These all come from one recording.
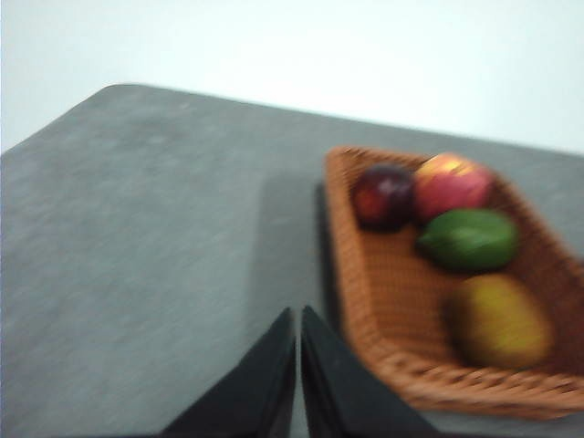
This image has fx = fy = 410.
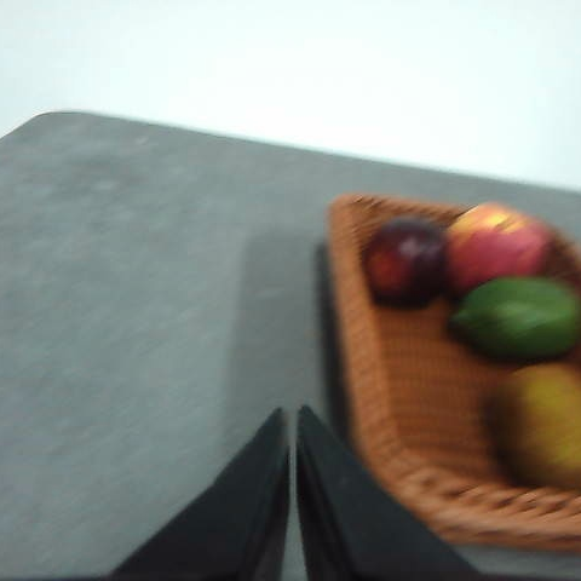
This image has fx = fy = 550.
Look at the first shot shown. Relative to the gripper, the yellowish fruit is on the right.
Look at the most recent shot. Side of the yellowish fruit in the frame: right.
